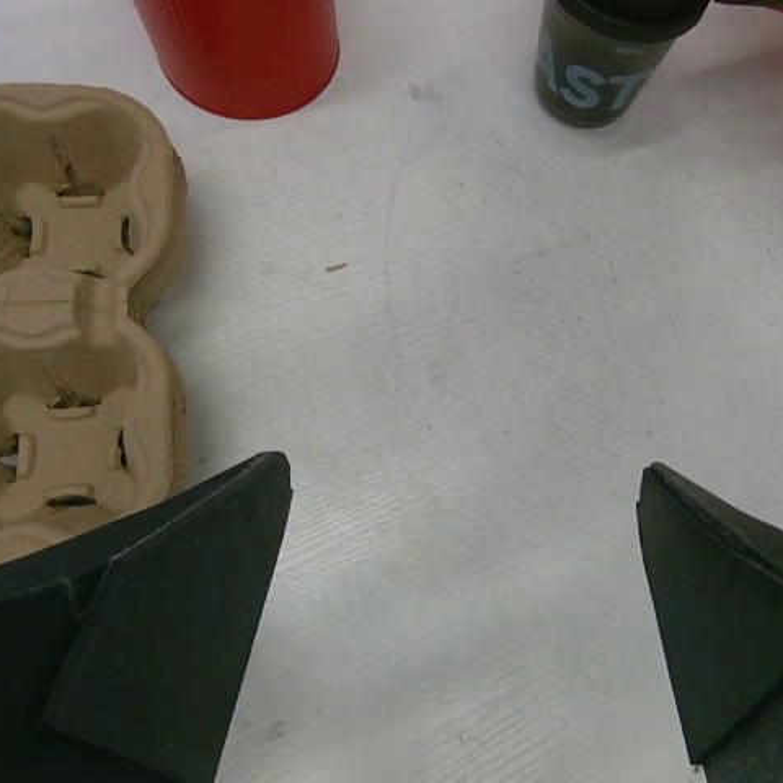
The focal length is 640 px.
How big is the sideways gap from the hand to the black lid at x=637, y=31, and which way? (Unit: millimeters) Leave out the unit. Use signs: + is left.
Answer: -77
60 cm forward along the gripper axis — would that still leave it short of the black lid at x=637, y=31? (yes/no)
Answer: No.
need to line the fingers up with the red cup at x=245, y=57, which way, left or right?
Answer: left
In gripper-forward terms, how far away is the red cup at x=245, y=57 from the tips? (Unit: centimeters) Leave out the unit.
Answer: 26.3
